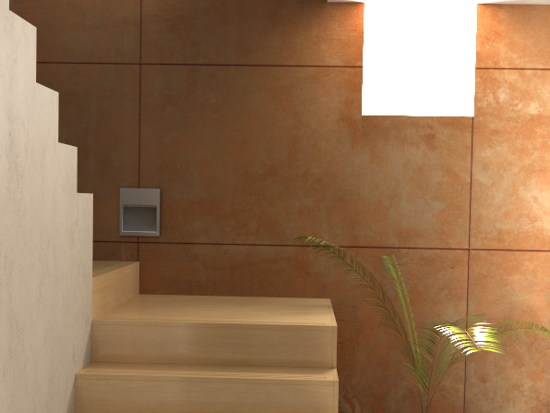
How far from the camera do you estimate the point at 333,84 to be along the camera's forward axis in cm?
445

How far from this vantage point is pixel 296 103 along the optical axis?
14.6 feet

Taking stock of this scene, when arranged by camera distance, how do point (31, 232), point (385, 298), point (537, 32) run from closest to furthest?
1. point (31, 232)
2. point (385, 298)
3. point (537, 32)

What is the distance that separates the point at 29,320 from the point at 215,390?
2.82 feet

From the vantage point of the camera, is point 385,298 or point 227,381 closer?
point 227,381

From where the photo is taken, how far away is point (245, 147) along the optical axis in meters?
4.47

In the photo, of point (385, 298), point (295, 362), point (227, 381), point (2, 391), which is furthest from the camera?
point (385, 298)

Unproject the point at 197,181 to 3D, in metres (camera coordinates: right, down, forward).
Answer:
(-0.43, -0.14, 4.48)

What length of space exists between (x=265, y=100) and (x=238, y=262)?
895 mm

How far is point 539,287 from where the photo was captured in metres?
4.41

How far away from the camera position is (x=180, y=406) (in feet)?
10.6

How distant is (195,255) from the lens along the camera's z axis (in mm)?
4479

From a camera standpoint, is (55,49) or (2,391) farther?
(55,49)

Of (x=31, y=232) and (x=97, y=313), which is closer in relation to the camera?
(x=31, y=232)

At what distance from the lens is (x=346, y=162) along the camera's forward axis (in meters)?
4.45

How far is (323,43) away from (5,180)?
239 centimetres

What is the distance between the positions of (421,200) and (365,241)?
0.37m

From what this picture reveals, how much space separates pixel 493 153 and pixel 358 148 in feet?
2.38

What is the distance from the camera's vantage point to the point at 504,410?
4.42 m

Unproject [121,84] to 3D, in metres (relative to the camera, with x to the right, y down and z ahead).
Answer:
(-0.84, -0.66, 4.49)

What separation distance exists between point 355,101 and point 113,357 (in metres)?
1.91

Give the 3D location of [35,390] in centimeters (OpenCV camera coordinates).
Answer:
(-81, 62, 276)

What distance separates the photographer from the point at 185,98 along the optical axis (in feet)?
14.7
